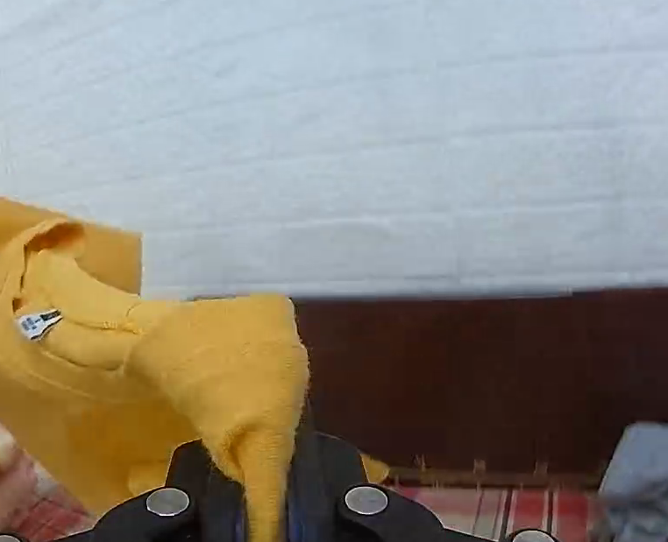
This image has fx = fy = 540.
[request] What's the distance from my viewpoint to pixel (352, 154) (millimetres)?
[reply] The camera is 612mm from pixel (352, 154).
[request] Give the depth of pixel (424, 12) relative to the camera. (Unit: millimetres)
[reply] About 546mm from the camera.
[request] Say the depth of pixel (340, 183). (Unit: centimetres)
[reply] Around 62.3cm.
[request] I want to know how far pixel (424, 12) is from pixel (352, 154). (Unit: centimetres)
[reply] It's about 18.5cm.
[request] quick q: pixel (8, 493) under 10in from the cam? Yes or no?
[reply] No
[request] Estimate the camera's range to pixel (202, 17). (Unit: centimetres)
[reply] I'd say 63.1cm.
